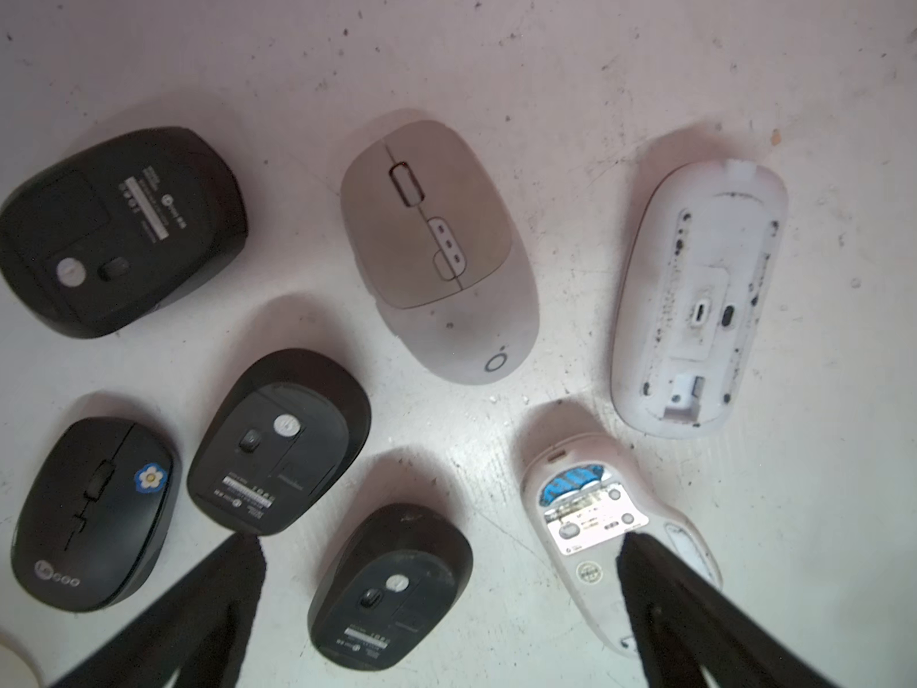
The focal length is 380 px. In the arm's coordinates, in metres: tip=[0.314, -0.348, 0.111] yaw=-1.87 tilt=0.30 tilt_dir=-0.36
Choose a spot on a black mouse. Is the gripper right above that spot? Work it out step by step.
Black mouse: at (392, 583)
Spot straight below the gripper: (434, 409)
Error right in the picture ~ -0.019 m
Error up in the picture ~ -0.068 m
Picture right, in the arm's axes = (cos(yaw), sin(yaw)) = (cos(-1.87), sin(-1.87)) = (-0.295, -0.956)
Picture up, in the arm's axes = (-sin(yaw), cos(yaw)) = (0.956, -0.295)
Move = error right * picture right + error up * picture up = -0.019 * (-0.295, -0.956) + (-0.068) * (0.956, -0.295) = (-0.059, 0.038) m
New position = tip + move = (0.314, -0.348) + (-0.059, 0.038) = (0.255, -0.310) m
Length of the move = sqrt((-0.059)**2 + 0.038**2) = 0.070 m
Lined up (within 0.02 m)? 0.070 >= 0.02, so no
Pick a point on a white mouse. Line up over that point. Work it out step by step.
White mouse: at (583, 523)
Spot straight below the gripper: (434, 409)
Error right in the picture ~ 0.069 m
Error up in the picture ~ -0.043 m
Picture right, in the arm's axes = (cos(yaw), sin(yaw)) = (cos(-1.87), sin(-1.87)) = (-0.295, -0.956)
Picture up, in the arm's axes = (-sin(yaw), cos(yaw)) = (0.956, -0.295)
Move = error right * picture right + error up * picture up = 0.069 * (-0.295, -0.956) + (-0.043) * (0.956, -0.295) = (-0.061, -0.053) m
New position = tip + move = (0.314, -0.348) + (-0.061, -0.053) = (0.253, -0.401) m
Length of the move = sqrt((-0.061)**2 + (-0.053)**2) = 0.081 m
Already lined up (within 0.02 m)? 0.081 >= 0.02, so no
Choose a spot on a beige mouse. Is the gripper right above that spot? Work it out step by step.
Beige mouse: at (434, 250)
Spot straight below the gripper: (434, 409)
Error right in the picture ~ 0.001 m
Error up in the picture ~ 0.072 m
Picture right, in the arm's axes = (cos(yaw), sin(yaw)) = (cos(-1.87), sin(-1.87)) = (-0.295, -0.956)
Picture up, in the arm's axes = (-sin(yaw), cos(yaw)) = (0.956, -0.295)
Move = error right * picture right + error up * picture up = 0.001 * (-0.295, -0.956) + 0.072 * (0.956, -0.295) = (0.069, -0.022) m
New position = tip + move = (0.314, -0.348) + (0.069, -0.022) = (0.383, -0.370) m
Length of the move = sqrt(0.069**2 + (-0.022)**2) = 0.072 m
Lined up (within 0.02 m)? 0.072 >= 0.02, so no
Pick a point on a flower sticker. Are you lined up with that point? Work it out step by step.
Flower sticker: at (151, 477)
Spot straight below the gripper: (434, 409)
Error right in the picture ~ -0.132 m
Error up in the picture ~ -0.024 m
Picture right, in the arm's axes = (cos(yaw), sin(yaw)) = (cos(-1.87), sin(-1.87)) = (-0.295, -0.956)
Picture up, in the arm's axes = (-sin(yaw), cos(yaw)) = (0.956, -0.295)
Move = error right * picture right + error up * picture up = -0.132 * (-0.295, -0.956) + (-0.024) * (0.956, -0.295) = (0.016, 0.133) m
New position = tip + move = (0.314, -0.348) + (0.016, 0.133) = (0.330, -0.215) m
Length of the move = sqrt(0.016**2 + 0.133**2) = 0.134 m
Lined up (within 0.02 m)? 0.134 >= 0.02, so no
